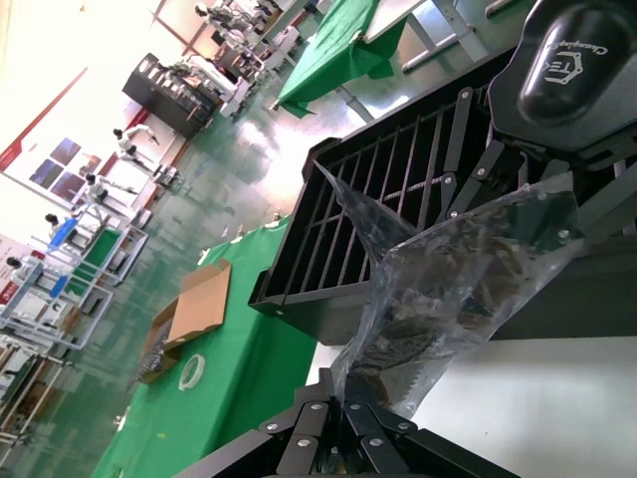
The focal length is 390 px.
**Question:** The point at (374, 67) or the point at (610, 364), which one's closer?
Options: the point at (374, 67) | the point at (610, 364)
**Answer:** the point at (610, 364)

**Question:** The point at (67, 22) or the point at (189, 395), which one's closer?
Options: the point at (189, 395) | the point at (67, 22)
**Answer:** the point at (189, 395)

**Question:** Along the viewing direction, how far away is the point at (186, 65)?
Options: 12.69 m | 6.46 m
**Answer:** 6.46 m

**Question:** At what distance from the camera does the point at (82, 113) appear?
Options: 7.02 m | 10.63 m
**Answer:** 7.02 m

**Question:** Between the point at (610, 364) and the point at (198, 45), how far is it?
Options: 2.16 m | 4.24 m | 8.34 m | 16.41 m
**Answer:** 8.34 m

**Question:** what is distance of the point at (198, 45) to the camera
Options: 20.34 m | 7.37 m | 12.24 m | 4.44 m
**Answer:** 7.37 m

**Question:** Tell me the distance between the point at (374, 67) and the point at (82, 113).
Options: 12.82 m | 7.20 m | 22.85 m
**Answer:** 7.20 m

